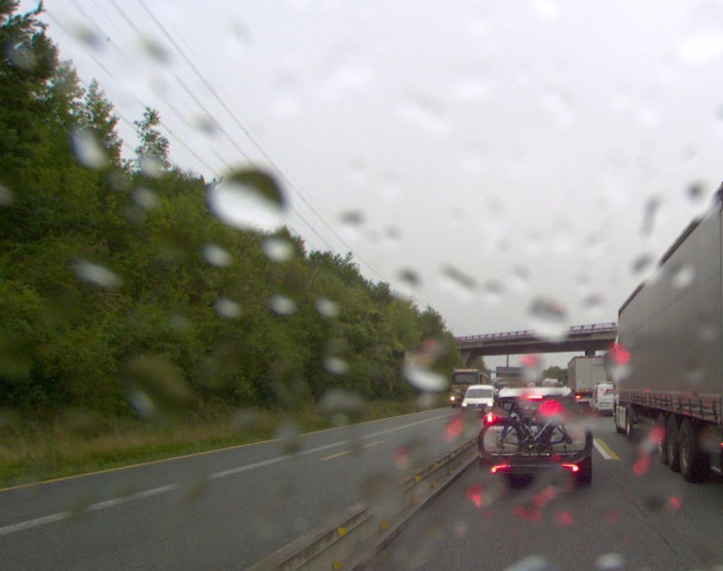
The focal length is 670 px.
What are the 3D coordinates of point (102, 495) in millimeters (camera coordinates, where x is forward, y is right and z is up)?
(11042, -3697, -3172)

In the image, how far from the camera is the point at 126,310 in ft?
78.4

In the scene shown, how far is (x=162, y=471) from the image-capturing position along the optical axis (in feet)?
46.5

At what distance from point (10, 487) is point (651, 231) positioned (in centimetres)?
1130

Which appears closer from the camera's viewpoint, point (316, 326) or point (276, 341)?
point (276, 341)

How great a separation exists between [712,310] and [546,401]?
2832 millimetres

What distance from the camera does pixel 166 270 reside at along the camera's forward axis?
31197mm

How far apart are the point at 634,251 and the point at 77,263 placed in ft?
63.7

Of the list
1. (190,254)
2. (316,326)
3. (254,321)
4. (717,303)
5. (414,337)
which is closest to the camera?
(717,303)

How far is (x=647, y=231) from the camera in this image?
25.0ft

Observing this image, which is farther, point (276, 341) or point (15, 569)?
point (276, 341)

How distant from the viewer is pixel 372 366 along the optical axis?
49.1 metres

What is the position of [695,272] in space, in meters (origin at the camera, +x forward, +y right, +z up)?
(7.38, 3.95, 0.22)

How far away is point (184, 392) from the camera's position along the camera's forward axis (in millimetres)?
24677

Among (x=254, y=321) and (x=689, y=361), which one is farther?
(x=254, y=321)

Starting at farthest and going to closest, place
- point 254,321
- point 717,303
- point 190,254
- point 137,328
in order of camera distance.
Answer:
point 190,254 → point 254,321 → point 137,328 → point 717,303

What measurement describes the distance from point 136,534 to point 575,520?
188 inches

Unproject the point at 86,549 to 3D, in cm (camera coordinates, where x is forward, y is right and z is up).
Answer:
(725, -260, -260)

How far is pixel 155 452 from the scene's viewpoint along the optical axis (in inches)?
696

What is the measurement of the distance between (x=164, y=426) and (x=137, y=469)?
7.41m

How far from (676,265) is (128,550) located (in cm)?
657

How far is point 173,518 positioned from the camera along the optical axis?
874cm

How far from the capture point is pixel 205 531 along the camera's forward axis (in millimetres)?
7737
